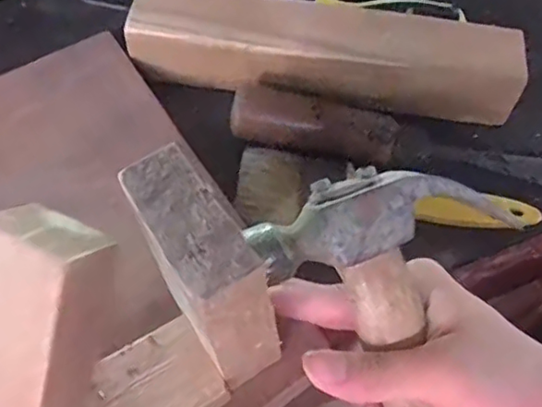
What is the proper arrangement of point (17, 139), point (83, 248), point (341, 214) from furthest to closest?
point (17, 139) > point (341, 214) > point (83, 248)

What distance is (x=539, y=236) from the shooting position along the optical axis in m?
0.36

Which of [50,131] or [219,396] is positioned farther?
[50,131]

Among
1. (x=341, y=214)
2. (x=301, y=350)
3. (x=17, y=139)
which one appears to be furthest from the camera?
(x=17, y=139)

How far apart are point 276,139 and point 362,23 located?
3.59 inches

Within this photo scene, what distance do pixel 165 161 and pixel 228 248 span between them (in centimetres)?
4.2

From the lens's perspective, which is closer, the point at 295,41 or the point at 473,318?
the point at 473,318

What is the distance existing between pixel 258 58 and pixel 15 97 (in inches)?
5.98

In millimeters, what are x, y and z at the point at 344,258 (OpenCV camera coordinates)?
(31, 23, 255)

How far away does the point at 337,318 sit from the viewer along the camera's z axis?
0.28 metres

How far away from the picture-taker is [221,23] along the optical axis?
0.38 meters

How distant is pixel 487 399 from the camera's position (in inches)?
9.97

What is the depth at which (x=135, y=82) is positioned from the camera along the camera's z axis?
377 mm

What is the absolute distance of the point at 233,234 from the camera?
0.20 meters

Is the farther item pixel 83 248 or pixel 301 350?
pixel 301 350

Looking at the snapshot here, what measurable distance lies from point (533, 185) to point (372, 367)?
0.19m

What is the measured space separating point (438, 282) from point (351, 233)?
5.8cm

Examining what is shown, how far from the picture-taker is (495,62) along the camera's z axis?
358 millimetres

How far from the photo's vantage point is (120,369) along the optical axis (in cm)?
27.4

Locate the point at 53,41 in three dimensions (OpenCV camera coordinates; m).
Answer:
(-0.158, -0.117, 0.438)

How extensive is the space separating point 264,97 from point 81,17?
176 millimetres

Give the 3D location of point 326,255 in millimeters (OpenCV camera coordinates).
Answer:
(23, 22, 256)

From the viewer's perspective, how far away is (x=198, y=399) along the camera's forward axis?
270 millimetres
